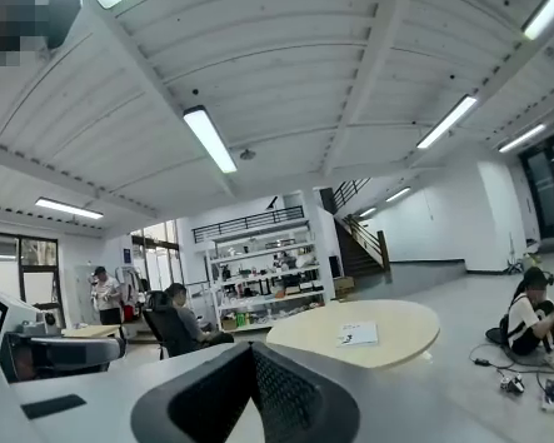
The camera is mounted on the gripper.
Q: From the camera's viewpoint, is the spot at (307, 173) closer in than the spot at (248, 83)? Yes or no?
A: No.
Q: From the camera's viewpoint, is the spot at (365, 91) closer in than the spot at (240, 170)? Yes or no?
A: Yes.
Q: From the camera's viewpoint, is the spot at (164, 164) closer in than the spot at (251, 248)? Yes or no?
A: Yes.
